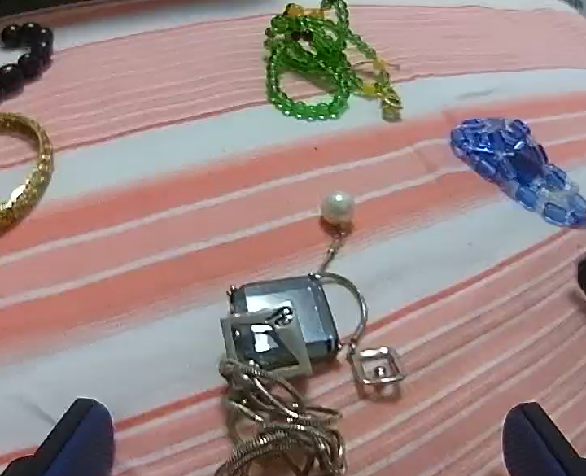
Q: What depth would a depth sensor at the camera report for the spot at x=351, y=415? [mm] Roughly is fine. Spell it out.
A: one hundred twenty-four millimetres
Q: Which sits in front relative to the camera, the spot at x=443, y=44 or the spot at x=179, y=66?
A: the spot at x=179, y=66
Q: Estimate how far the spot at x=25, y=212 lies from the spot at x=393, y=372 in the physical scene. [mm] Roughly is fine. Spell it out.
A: one hundred twenty-nine millimetres
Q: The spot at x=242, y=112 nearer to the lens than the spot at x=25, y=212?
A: no
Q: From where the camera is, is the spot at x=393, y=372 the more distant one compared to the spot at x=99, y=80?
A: no
